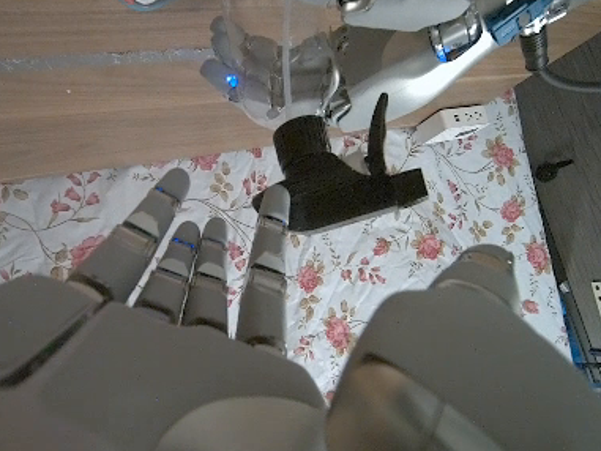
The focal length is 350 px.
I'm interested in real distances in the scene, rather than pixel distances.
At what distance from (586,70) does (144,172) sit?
196.7 centimetres

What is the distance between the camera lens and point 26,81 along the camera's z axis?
0.327 m

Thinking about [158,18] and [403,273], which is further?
[403,273]

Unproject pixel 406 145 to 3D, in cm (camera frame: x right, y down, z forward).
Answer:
(23.9, -17.0, 89.2)

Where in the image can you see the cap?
(338, 175)

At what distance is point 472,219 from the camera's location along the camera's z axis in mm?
946

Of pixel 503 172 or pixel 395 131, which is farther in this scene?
pixel 503 172

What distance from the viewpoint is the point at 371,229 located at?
79.6 cm

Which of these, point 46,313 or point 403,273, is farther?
point 403,273

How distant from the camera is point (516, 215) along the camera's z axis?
3.221 feet

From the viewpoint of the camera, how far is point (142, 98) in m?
0.425

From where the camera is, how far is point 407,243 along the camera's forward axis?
831mm

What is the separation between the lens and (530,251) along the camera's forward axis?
98.1 centimetres

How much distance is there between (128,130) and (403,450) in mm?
527

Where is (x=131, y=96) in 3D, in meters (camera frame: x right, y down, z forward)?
(-0.210, -0.147, 0.414)

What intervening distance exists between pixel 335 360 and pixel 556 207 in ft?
5.686

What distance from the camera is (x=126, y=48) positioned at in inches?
13.53

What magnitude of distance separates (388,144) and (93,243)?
0.666 meters
